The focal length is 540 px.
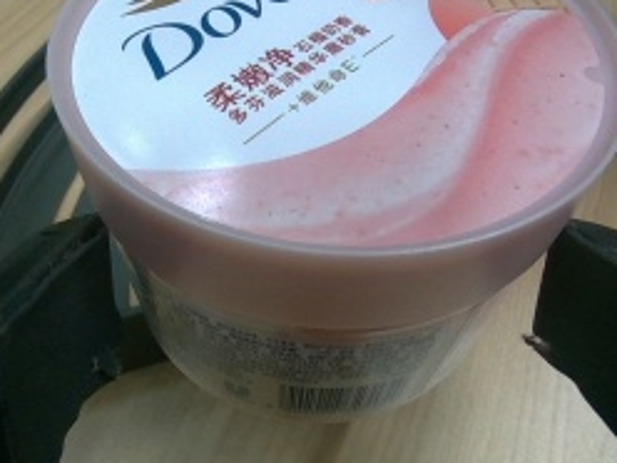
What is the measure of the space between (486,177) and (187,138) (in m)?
0.039

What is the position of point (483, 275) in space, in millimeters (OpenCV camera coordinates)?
(23, 6, 72)

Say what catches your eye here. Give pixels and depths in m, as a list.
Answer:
- tub [334, 140]: 0.072 m

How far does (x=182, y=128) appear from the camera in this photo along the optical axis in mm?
72

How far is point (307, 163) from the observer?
0.070 m

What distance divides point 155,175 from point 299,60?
1.11 inches

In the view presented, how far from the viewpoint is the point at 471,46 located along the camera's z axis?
0.273ft

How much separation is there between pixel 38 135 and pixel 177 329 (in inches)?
8.17

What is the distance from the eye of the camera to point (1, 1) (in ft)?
1.105

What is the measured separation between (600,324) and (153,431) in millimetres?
157

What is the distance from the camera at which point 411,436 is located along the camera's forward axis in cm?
18.5

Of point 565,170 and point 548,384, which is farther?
point 548,384

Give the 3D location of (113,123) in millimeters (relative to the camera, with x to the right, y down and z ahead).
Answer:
(-27, -15, 72)

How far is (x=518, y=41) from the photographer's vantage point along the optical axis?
8.4cm

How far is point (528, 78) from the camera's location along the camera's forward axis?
0.080 meters

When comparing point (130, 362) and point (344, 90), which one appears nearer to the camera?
point (344, 90)

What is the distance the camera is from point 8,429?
0.207ft
